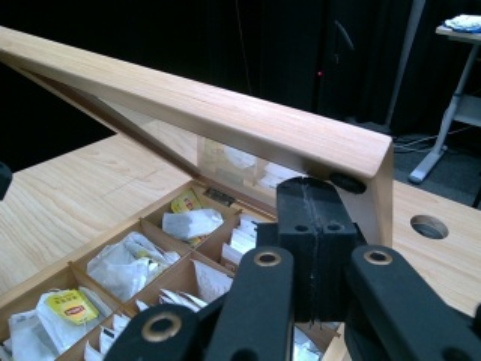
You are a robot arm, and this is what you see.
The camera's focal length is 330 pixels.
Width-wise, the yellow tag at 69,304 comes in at 2.1 centimeters.
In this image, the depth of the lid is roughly 8.4 centimeters.
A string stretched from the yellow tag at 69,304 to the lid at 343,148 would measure 26.0 centimeters.
